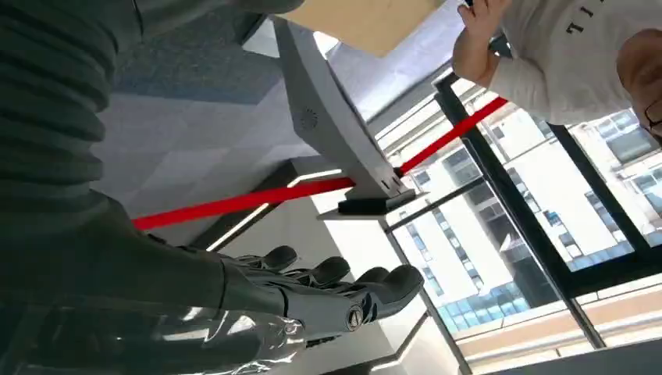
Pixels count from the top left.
(1) Report the depth value at the spot at (x=243, y=177).
A: 3.27 m
B: 2.19 m
Solution: A: 3.27 m
(2) Report the depth value at the spot at (x=482, y=261).
A: 7.76 m
B: 3.72 m
Solution: B: 3.72 m
(3) Report the depth value at the spot at (x=379, y=158).
A: 0.98 m
B: 1.53 m
Solution: B: 1.53 m
(4) Report the depth value at the spot at (x=293, y=212).
A: 1.63 m
B: 0.75 m
C: 3.51 m
Solution: C: 3.51 m
